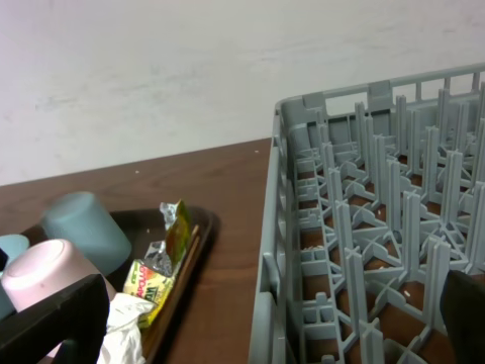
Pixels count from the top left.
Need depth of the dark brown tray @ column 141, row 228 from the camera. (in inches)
~17.1 in
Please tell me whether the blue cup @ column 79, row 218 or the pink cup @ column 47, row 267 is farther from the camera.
The blue cup
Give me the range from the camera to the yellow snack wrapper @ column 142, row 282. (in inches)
~12.1 in
